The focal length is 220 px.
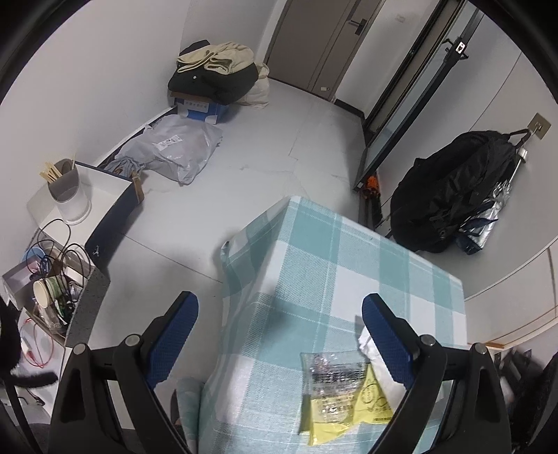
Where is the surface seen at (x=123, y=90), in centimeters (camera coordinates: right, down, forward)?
(-61.8, -58.9, 53.7)

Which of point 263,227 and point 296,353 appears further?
point 263,227

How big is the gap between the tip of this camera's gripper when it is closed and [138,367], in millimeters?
93

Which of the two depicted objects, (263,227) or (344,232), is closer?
(344,232)

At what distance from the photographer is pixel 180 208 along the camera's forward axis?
72.8 cm

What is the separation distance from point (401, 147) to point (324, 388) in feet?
3.911

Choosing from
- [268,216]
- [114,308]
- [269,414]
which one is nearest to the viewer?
[269,414]

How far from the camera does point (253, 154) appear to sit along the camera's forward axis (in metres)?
1.022

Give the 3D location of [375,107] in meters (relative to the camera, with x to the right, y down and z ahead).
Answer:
(0.972, -1.289, 1.683)

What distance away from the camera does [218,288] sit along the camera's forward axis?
2.073 feet

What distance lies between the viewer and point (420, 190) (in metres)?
0.511

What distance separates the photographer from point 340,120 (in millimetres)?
1714

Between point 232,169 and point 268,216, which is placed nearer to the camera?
point 268,216

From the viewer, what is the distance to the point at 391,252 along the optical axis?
321 mm

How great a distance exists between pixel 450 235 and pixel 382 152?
599mm

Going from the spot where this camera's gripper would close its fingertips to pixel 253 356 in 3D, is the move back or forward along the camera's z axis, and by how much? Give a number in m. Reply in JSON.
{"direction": "forward", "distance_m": 0.054}

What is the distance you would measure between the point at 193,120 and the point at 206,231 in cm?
57.1

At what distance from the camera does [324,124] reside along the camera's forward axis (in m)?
1.537

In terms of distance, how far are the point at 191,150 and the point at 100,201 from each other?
0.400m

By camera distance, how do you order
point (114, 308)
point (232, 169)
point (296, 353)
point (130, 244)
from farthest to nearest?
point (232, 169), point (130, 244), point (114, 308), point (296, 353)

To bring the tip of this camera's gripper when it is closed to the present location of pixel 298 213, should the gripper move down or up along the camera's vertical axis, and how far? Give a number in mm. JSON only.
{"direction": "up", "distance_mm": 68}

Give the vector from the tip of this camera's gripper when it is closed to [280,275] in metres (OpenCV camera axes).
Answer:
(0.004, 0.007, 0.110)

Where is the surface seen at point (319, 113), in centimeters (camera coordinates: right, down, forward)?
(36.7, -109.8, 164.3)

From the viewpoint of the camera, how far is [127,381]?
0.043 meters

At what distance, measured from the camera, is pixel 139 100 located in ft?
2.153

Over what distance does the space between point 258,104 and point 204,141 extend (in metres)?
0.772

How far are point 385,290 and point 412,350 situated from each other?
9.63 inches
